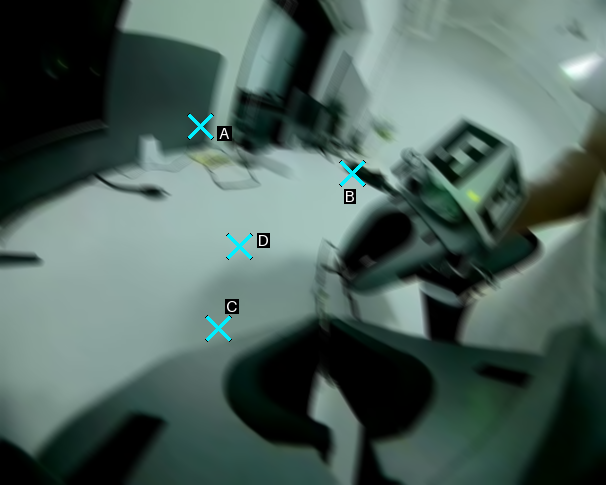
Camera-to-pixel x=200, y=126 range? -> ~33.8 cm
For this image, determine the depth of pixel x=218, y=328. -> ~13.8 cm
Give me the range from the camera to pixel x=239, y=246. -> ~21.5 cm
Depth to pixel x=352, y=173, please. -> ~70.4 cm
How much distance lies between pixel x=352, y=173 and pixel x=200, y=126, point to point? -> ~60.2 cm
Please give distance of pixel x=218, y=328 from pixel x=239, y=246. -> ~10.5 cm
